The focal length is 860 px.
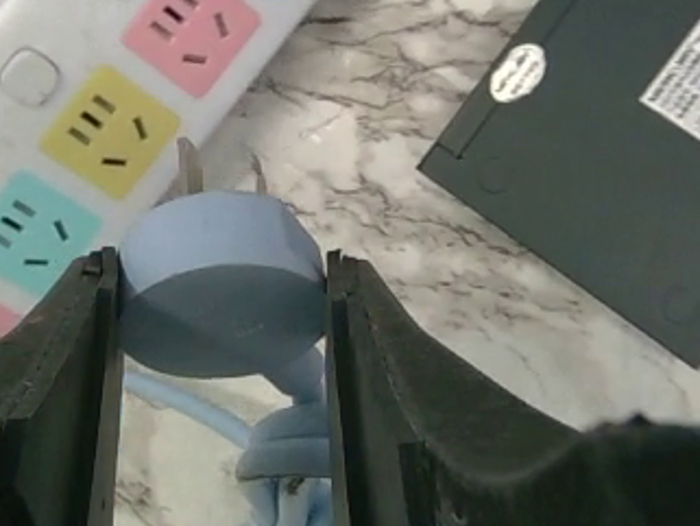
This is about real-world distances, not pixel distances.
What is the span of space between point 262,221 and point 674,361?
18.7cm

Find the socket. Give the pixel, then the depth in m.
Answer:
(153, 42), 0.248 m

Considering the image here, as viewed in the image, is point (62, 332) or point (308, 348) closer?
point (62, 332)

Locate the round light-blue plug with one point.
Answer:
(219, 263)

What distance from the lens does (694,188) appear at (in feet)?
0.828

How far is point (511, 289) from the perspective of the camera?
0.289 meters

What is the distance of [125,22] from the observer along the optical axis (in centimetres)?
24.2

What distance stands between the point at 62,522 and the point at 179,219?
57 mm

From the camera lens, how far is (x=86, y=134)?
10.03 inches

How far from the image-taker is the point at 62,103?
0.247 metres

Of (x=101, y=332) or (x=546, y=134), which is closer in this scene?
(x=101, y=332)

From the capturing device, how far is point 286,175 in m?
0.303

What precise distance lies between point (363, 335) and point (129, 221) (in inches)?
7.26

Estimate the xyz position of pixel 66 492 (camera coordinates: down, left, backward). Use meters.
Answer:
(0.025, 0.031, -0.093)

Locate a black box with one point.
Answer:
(690,42)

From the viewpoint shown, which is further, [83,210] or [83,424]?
[83,210]

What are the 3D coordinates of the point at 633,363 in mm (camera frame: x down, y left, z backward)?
(31, -89, -283)

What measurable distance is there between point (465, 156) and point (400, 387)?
0.600 ft

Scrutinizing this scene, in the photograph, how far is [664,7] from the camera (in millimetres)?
252

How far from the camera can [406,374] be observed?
0.309ft
